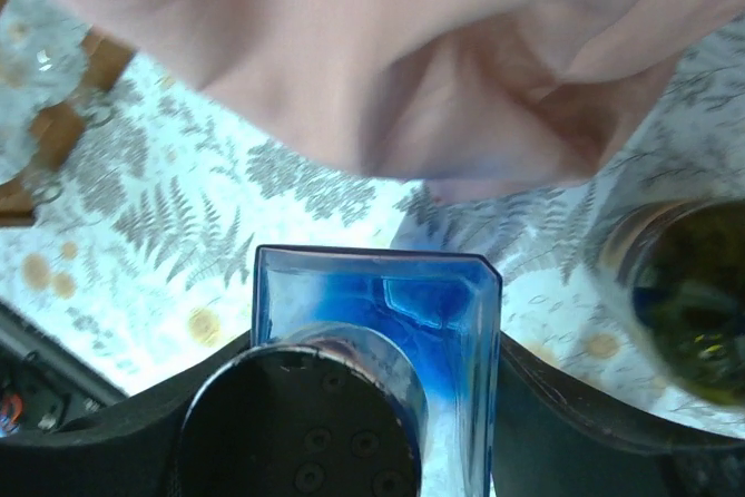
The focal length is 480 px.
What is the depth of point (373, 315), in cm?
12.8
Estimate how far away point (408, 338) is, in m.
0.126
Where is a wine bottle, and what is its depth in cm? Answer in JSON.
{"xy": [721, 270], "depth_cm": 15.0}
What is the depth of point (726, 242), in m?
0.153
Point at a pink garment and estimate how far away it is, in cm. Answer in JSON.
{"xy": [405, 72], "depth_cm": 13.8}
